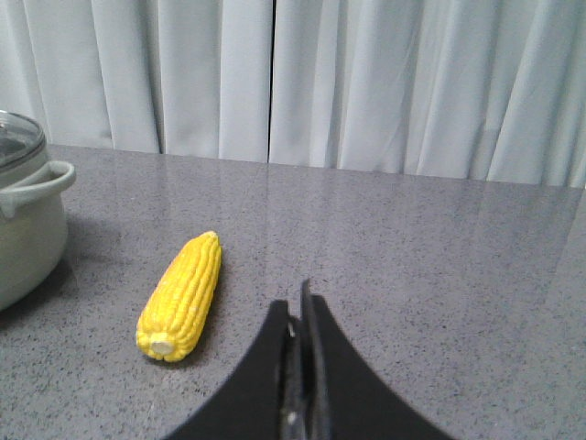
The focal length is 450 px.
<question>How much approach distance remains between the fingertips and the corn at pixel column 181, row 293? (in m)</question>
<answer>Approximately 0.228 metres.</answer>
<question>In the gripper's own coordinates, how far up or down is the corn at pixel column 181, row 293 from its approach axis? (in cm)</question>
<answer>Down: 12.6 centimetres.</answer>
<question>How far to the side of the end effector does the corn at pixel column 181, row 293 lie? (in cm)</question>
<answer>Left: 9.5 centimetres.</answer>
